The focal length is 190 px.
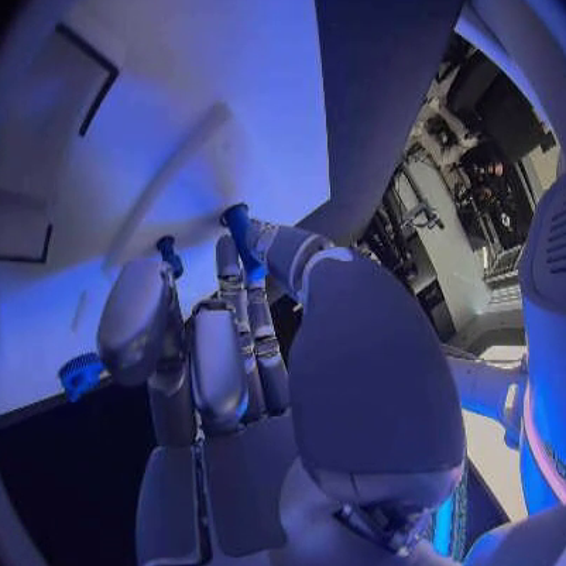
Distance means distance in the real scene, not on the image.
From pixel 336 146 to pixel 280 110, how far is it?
71 millimetres

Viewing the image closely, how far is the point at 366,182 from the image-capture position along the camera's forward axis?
0.237 metres

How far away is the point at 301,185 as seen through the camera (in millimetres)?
163

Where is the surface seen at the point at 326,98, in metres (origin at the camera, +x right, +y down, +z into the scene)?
(0.024, -0.090, 0.094)

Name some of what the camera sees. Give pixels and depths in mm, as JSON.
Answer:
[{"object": "small blue peg", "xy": [236, 232], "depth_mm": 121}]

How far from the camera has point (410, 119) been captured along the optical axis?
146mm

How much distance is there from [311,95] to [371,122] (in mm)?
79

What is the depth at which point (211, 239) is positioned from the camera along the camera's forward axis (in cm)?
14.2

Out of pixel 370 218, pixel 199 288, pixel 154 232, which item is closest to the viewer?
pixel 154 232

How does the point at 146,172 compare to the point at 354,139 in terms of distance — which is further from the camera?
the point at 354,139

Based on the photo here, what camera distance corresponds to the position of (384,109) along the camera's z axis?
122 millimetres

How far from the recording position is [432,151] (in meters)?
1.673

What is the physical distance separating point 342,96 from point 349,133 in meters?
0.040

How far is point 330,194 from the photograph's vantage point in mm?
212

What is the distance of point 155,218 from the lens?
8.9cm

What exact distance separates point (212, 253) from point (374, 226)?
489 mm

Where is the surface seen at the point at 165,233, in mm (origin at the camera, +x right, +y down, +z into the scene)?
(-71, -25, 103)

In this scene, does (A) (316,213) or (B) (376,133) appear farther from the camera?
(A) (316,213)
